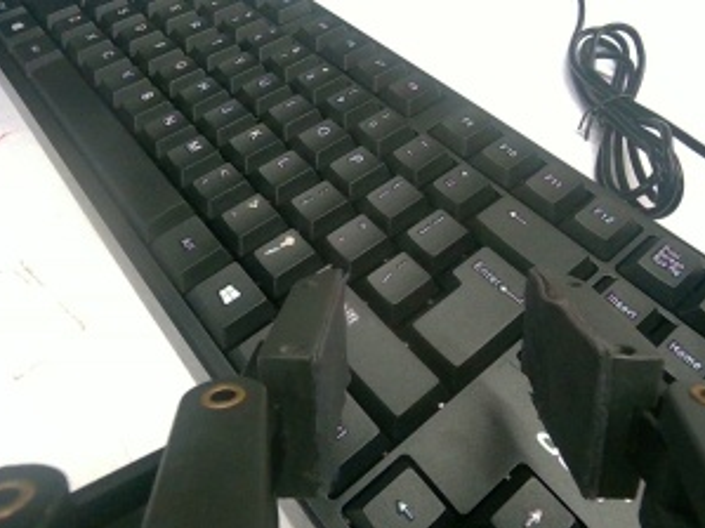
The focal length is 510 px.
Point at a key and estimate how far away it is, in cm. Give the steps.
Pixel: (465, 331)
Endpoints: (451, 294), (504, 347)
Size in pixels = √((504 − 451)² + (347 − 294)²) = 75 px
Real size ≈ 2.0 cm
Depth = focal length × real size / size in pixels = 510 × 2.0 / 75 = 13.6 cm
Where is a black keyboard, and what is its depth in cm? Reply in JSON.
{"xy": [274, 159], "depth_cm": 16.9}
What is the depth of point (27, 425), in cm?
13.9
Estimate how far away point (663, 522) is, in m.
0.064
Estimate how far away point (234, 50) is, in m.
0.207
